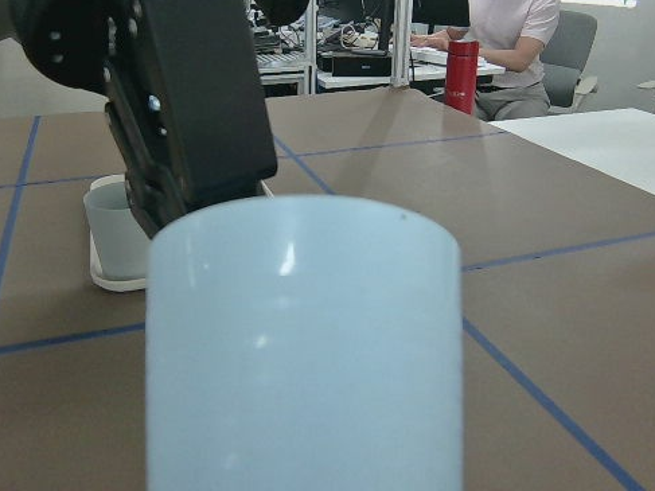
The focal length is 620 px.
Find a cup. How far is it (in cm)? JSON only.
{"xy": [305, 328], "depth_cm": 13.9}
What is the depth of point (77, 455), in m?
0.402
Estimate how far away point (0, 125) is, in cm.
115.5
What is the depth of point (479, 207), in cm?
77.7
